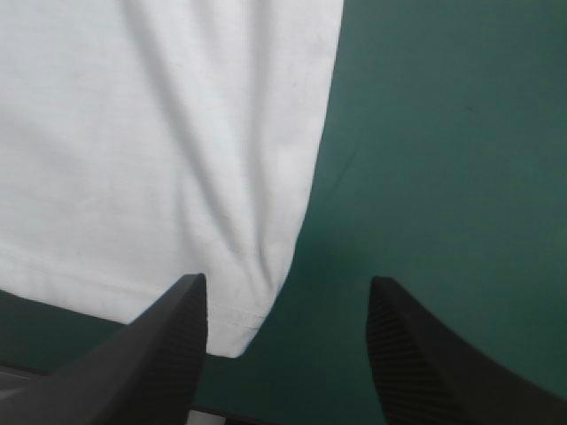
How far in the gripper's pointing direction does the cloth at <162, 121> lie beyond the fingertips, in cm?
11.8
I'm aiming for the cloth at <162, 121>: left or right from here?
left
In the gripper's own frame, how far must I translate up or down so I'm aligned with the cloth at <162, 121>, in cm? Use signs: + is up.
2.8
